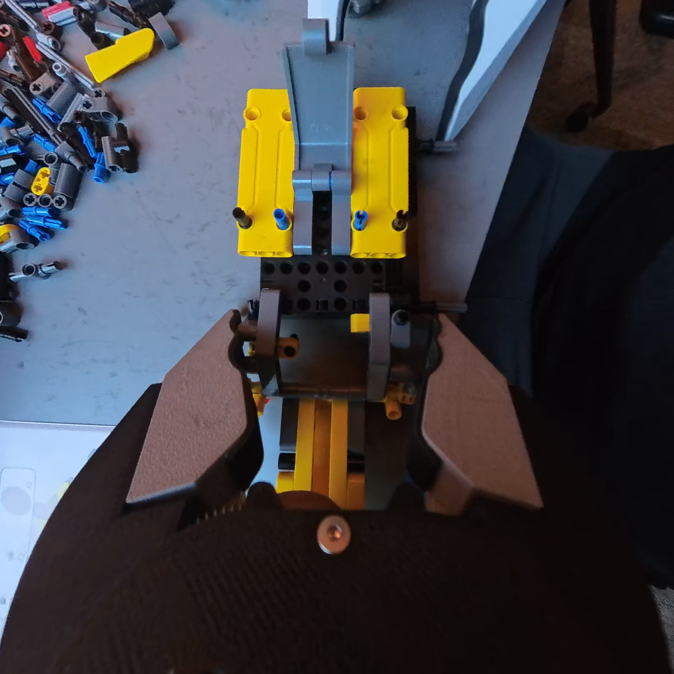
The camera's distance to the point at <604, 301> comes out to 0.196 meters.
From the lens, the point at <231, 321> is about 0.118 meters away.
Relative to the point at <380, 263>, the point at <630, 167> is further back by 0.108 meters.
